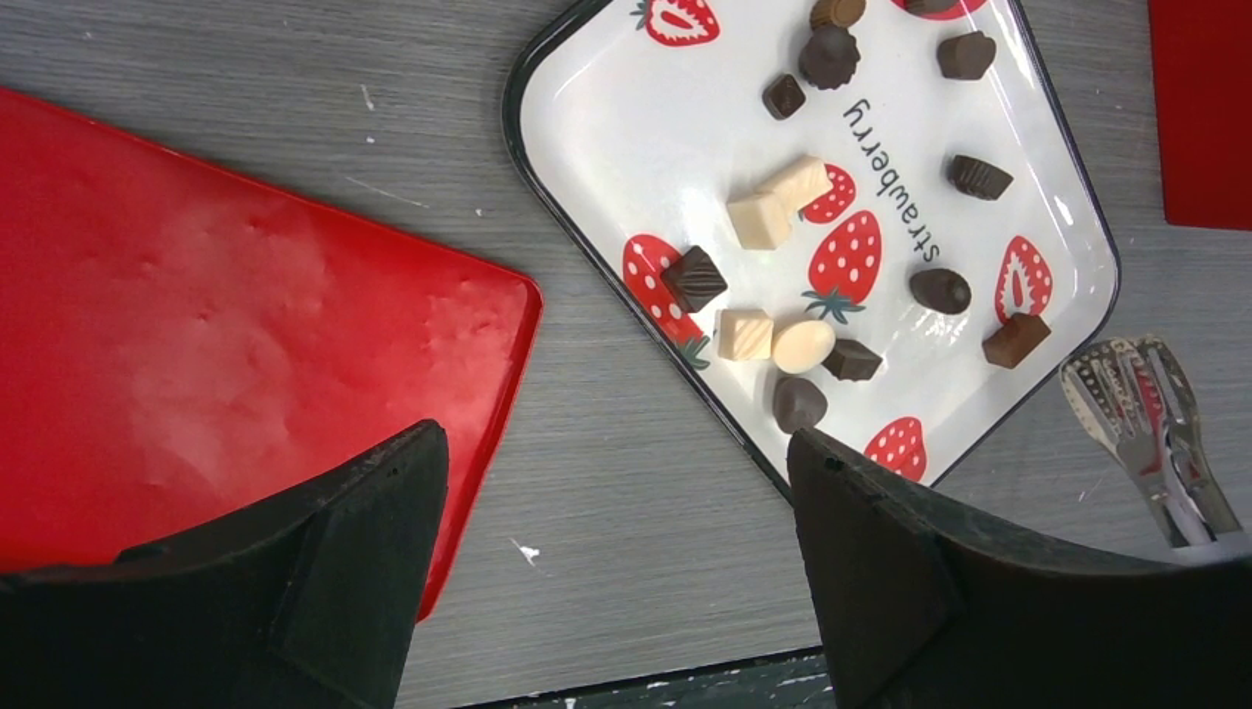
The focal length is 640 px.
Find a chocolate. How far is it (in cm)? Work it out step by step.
Position in the image: (693, 279)
Opposite edges: (675, 296), (714, 264)
Span in pixels = sqrt((714 - 675)^2 + (296 - 264)^2) = 50 px
True span: about 2.6 cm
Depth = focal length * true span / span in pixels = 640 * 2.6 / 50 = 33.3 cm
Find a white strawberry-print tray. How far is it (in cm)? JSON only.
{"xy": [645, 133], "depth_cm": 31.3}
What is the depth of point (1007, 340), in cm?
40.2
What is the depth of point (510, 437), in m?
0.339
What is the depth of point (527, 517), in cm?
35.5
